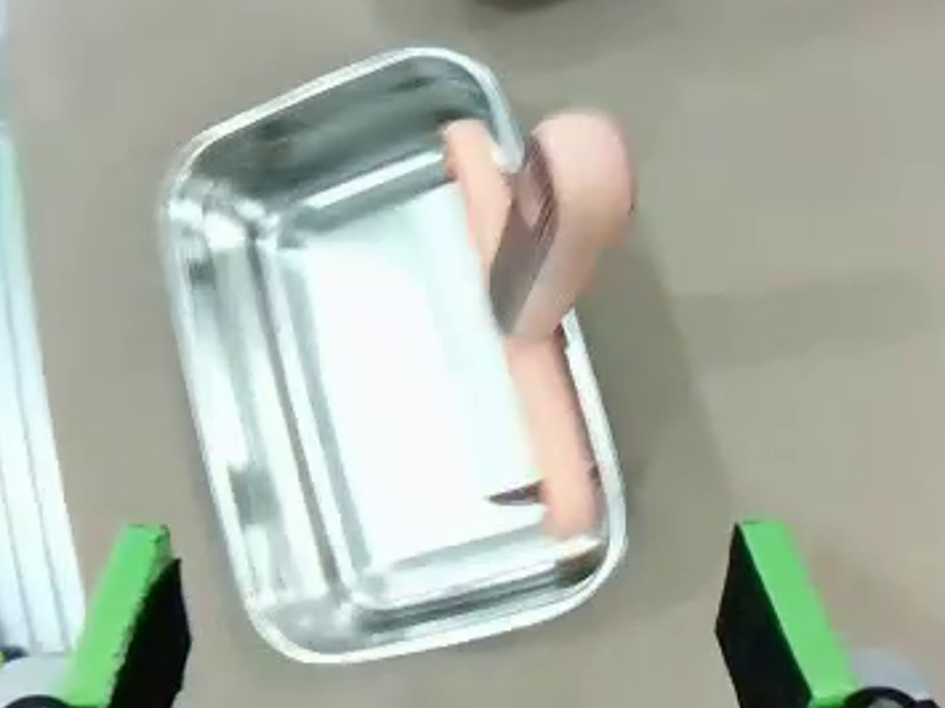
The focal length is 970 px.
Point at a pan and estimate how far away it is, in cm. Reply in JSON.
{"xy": [259, 421], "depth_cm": 34.4}
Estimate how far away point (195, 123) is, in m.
0.399
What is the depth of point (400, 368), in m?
0.353
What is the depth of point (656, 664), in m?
0.308
